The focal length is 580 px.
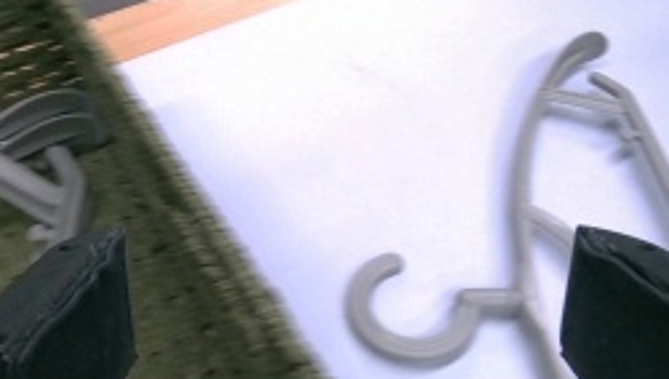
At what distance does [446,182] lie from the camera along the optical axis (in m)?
0.347

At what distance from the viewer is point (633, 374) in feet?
0.272

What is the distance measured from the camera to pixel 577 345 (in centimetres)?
9.4

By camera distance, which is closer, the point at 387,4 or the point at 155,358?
the point at 155,358

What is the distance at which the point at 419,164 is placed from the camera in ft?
1.169

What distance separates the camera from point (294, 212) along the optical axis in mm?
324

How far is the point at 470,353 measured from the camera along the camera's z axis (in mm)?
275

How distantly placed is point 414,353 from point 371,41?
9.79 inches

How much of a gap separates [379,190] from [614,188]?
0.456 feet

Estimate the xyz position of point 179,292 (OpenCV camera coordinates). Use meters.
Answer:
(-0.077, 0.051, 0.279)

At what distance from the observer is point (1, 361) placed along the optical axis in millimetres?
59

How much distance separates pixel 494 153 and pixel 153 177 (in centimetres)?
22.3

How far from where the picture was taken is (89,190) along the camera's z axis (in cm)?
30.7

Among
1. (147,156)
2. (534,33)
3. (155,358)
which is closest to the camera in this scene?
(147,156)

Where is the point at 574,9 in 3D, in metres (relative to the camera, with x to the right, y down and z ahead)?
(0.187, -0.141, 0.479)

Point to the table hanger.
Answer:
[523,254]

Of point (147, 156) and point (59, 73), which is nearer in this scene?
point (147, 156)

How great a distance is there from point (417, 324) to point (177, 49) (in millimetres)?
262
